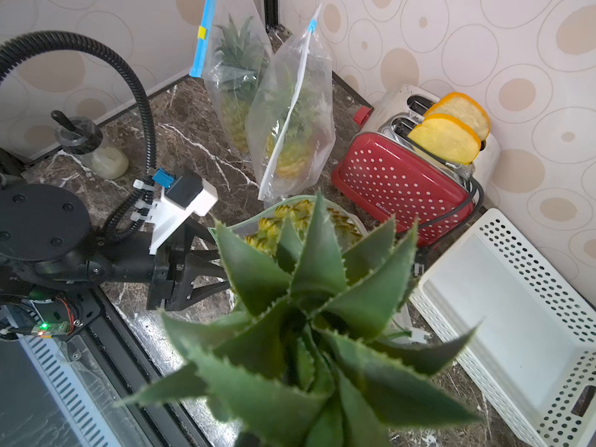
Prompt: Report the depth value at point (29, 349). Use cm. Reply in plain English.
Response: From where the picture was taken, point (29, 349) is about 44.9cm away.

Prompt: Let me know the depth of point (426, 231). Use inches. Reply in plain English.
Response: The camera is separated from point (426, 231) by 19.3in.

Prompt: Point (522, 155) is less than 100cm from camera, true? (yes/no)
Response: Yes

